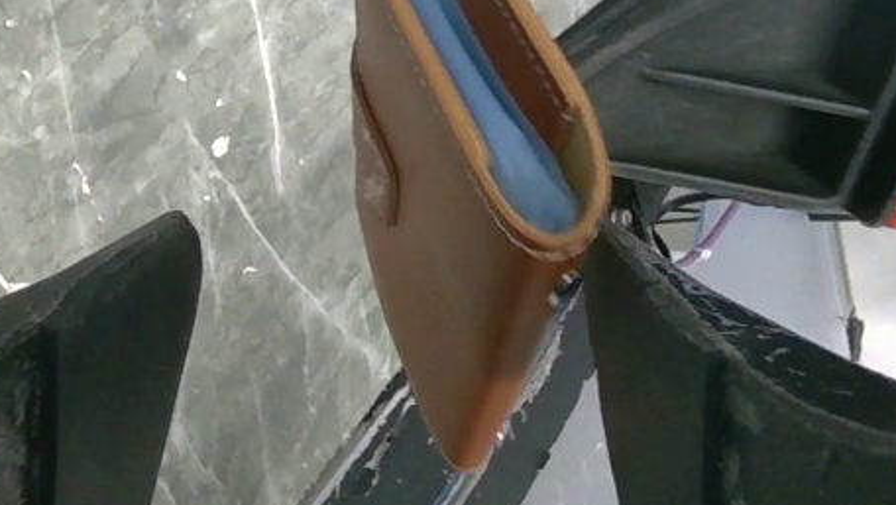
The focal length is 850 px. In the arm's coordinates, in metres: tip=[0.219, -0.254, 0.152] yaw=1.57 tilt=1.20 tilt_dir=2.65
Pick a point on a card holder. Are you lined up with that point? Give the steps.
Card holder: at (476, 130)
Where the gripper would land, going straight down: (389, 230)
Gap right in the picture: about -0.015 m (measured in the arm's xy plane; from this camera angle, the point appears right of the landing spot)
Gap up in the picture: about 0.016 m
Picture right, in the arm's axes = (cos(yaw), sin(yaw)) = (cos(1.57), sin(1.57)) = (0.001, 1.000)
Picture up, in the arm's axes = (-sin(yaw), cos(yaw)) = (-1.000, 0.001)
Move = gap right * picture right + gap up * picture up = -0.015 * (0.001, 1.000) + 0.016 * (-1.000, 0.001) = (-0.016, -0.015) m
Target = tip + move = (0.219, -0.254) + (-0.016, -0.015) = (0.203, -0.269) m
Distance to move = sqrt((-0.016)^2 + (-0.015)^2) = 0.022 m
Lined up (within 0.02 m)? 0.022 >= 0.02, so no
